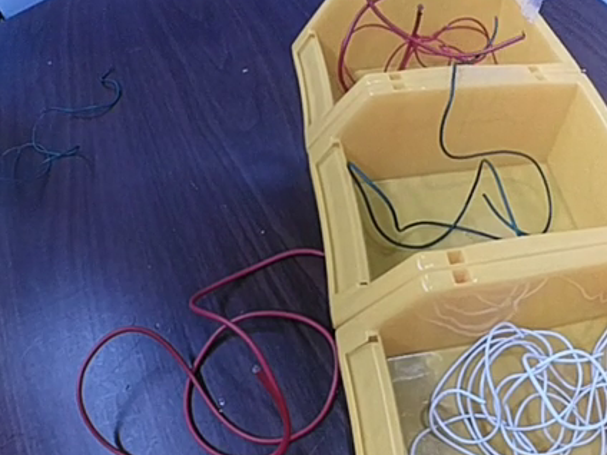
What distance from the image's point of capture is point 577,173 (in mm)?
274

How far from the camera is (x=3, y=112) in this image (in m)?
0.441

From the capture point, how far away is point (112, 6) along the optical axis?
0.528m

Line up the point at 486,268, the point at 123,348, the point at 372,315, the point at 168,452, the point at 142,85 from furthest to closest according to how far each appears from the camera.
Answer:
the point at 142,85 > the point at 123,348 > the point at 168,452 > the point at 372,315 > the point at 486,268

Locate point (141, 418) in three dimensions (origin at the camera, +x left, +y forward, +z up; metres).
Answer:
(0.094, 0.253, -0.108)

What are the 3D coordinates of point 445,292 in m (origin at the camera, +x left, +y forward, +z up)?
(-0.059, 0.195, -0.027)

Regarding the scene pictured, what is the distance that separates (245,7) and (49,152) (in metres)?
0.245

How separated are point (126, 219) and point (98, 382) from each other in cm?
11.9

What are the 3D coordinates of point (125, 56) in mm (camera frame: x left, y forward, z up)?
(182, 456, 177)

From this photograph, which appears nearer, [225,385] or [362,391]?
[362,391]

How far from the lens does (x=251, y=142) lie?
0.360m

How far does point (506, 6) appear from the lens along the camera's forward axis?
329 mm

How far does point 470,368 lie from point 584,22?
40.1cm

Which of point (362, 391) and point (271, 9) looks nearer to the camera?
point (362, 391)

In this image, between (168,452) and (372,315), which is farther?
(168,452)

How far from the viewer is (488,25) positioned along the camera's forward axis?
13.87 inches

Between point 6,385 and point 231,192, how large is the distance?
0.677 ft

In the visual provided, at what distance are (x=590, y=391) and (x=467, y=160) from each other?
0.167 meters

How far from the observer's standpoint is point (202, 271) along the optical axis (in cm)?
30.3

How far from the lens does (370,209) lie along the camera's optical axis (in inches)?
12.09

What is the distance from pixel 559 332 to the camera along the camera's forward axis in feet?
0.807

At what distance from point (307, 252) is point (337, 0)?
190mm

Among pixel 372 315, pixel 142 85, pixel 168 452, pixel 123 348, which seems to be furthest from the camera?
pixel 142 85
